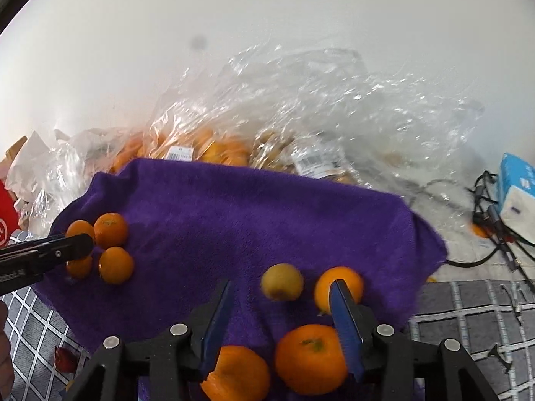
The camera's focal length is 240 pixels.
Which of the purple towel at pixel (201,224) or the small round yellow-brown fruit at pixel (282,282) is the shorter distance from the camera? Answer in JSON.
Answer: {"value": "small round yellow-brown fruit"}
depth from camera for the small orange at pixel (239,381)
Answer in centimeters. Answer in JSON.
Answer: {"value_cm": 10.0}
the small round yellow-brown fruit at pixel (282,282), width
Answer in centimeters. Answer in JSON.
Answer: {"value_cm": 3.0}
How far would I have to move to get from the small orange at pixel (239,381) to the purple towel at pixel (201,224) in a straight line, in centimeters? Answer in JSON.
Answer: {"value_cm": 15.9}
